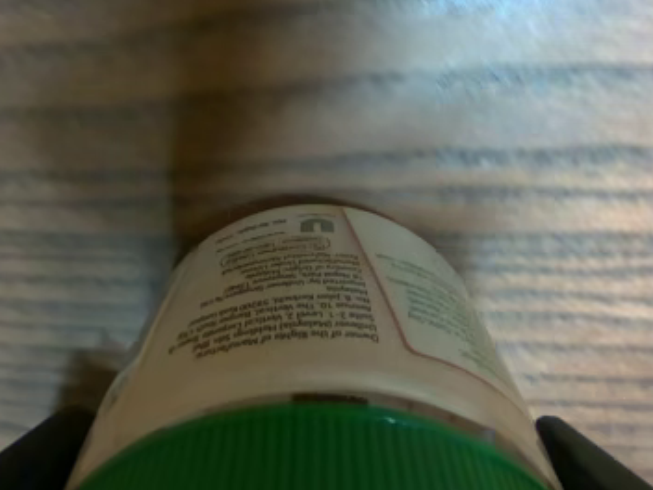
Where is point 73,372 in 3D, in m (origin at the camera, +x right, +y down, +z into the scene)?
(-0.056, 0.028, 0.133)

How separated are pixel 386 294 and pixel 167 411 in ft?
0.117

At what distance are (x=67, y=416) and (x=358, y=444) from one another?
0.049 m

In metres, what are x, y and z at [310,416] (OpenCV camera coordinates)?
(-0.002, 0.018, 0.063)

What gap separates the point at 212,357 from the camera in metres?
0.074

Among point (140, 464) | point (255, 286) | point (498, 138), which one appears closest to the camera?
point (140, 464)

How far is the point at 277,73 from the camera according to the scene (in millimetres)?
108

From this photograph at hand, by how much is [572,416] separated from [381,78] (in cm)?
8.9

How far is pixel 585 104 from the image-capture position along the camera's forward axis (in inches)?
4.34

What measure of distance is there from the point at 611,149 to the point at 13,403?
0.454 ft

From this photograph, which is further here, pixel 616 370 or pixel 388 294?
pixel 616 370

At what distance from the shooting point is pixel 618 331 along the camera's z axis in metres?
0.130

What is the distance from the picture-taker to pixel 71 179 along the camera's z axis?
0.115 metres

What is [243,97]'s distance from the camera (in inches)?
4.31

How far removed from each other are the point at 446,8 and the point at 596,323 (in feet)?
0.239

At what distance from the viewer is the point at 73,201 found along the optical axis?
0.117 metres

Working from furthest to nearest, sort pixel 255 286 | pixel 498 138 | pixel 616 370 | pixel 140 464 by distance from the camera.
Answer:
pixel 616 370, pixel 498 138, pixel 255 286, pixel 140 464

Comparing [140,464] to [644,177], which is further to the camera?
[644,177]

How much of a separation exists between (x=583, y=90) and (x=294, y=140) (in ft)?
0.176

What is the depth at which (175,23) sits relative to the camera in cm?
10.4

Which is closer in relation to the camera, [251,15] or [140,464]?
[140,464]

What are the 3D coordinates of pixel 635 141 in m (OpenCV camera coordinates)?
(0.058, -0.019, 0.113)

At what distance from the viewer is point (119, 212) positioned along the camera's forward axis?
0.118 metres
